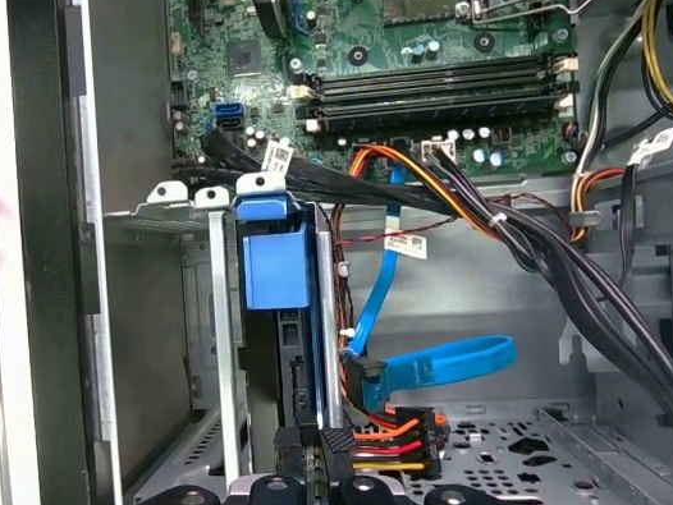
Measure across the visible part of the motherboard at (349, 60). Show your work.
Actual size ≈ 24.0 cm
Opposite edges: (170, 60), (576, 60)
Apparent size = 576 - 170 = 406 px
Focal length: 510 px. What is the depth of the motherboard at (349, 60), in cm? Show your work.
Depth = focal length × actual size / apparent size = 510 × 24.0 / 406 = 30.1 cm
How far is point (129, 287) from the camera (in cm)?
24.7
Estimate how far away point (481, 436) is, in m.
0.289
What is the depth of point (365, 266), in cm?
33.0
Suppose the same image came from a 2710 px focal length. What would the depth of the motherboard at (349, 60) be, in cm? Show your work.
Depth = focal length × actual size / apparent size = 2710 × 24.0 / 406 = 160.2 cm
